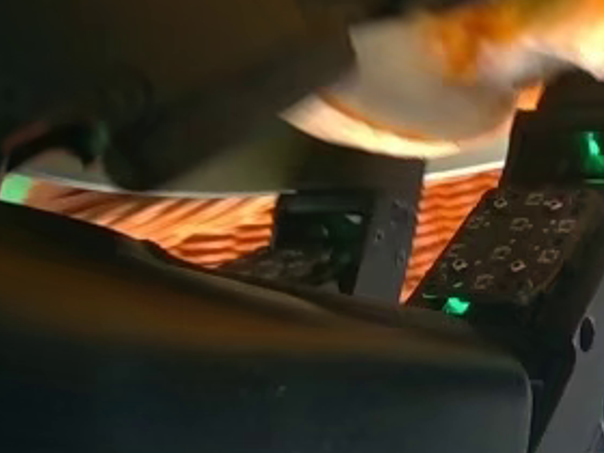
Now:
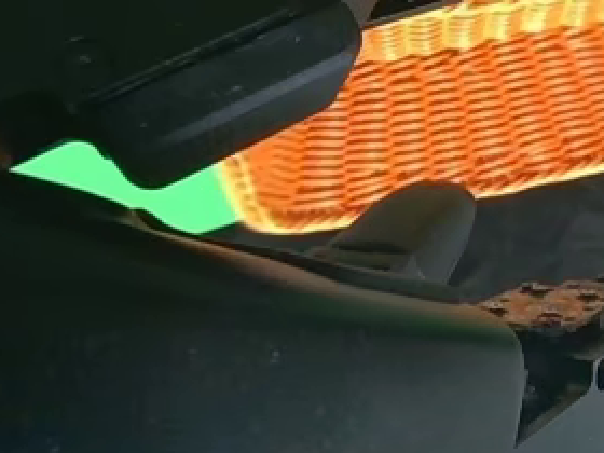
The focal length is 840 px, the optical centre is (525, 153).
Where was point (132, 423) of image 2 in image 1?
on the gripper
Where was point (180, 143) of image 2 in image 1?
on the gripper
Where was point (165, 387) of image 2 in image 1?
on the gripper
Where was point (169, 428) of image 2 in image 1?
on the gripper
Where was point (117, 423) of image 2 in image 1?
on the gripper
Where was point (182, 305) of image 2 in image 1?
on the gripper
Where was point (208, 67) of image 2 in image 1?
on the gripper
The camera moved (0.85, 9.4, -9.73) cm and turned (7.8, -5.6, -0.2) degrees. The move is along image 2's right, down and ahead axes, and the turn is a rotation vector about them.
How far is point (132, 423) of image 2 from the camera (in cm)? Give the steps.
Same point in image 1: it moves with the camera, so can't triangulate
Estimated depth ≈ 5.5 cm
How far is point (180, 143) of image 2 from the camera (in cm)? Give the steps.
Same point in image 1: it moves with the camera, so can't triangulate
Estimated depth ≈ 7.6 cm
